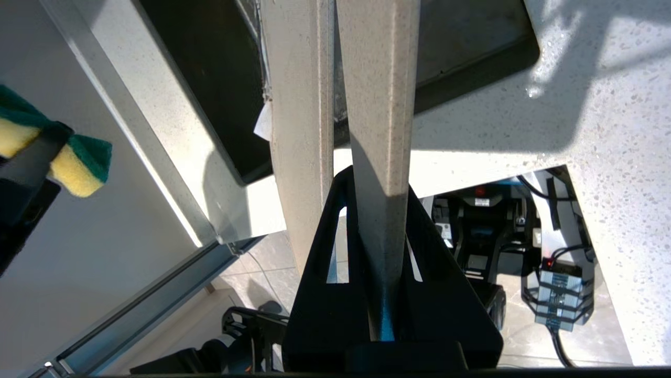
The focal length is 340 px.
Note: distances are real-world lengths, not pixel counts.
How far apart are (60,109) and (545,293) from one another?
123.6 centimetres

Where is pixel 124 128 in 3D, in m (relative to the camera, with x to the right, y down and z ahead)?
(-0.412, -0.118, 0.654)

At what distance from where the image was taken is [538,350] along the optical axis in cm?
139.1

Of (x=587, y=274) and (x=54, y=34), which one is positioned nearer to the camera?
(x=54, y=34)

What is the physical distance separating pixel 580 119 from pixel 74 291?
0.74 m

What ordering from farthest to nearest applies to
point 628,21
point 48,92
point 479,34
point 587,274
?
point 587,274, point 48,92, point 479,34, point 628,21

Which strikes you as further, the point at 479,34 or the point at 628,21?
the point at 479,34

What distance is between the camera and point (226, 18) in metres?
0.67

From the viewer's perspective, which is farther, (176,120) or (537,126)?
(176,120)

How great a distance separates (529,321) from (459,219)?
613 mm

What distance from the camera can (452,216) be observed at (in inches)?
44.49

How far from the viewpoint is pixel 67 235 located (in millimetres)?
560

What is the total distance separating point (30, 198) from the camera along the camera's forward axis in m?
0.21

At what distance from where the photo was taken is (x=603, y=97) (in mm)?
294

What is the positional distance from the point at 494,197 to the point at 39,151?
1.05 m

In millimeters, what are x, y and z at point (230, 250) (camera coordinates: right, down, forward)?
(-257, 146, 818)

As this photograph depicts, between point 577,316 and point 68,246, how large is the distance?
4.082ft

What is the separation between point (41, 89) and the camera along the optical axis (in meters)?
0.57

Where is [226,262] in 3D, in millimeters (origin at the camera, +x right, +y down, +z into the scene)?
(-262, 173, 803)

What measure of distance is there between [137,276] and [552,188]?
100.1 cm

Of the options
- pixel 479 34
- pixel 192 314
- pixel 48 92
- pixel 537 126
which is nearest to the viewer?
pixel 537 126

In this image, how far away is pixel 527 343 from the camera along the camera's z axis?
141.5cm

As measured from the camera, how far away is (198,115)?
0.59 metres
